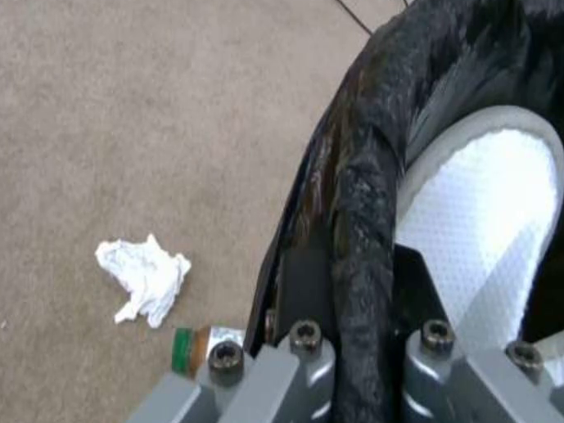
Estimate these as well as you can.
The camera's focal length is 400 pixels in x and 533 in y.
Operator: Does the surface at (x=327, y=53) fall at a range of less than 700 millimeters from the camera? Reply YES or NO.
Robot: NO.
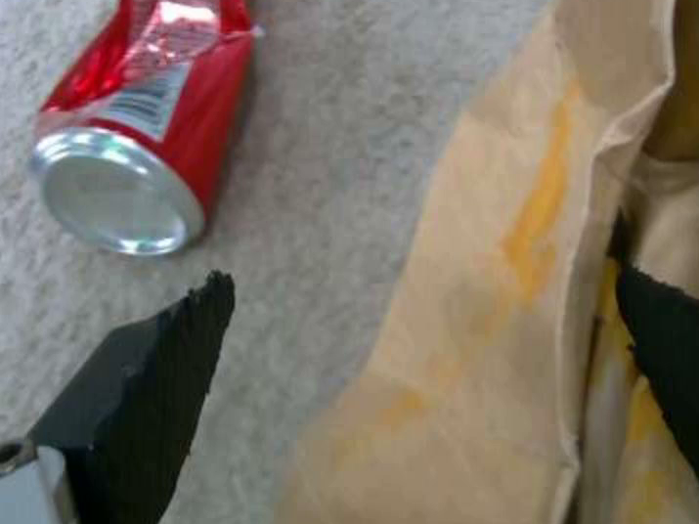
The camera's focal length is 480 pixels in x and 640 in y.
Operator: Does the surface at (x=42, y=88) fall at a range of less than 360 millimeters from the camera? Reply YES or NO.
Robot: YES.
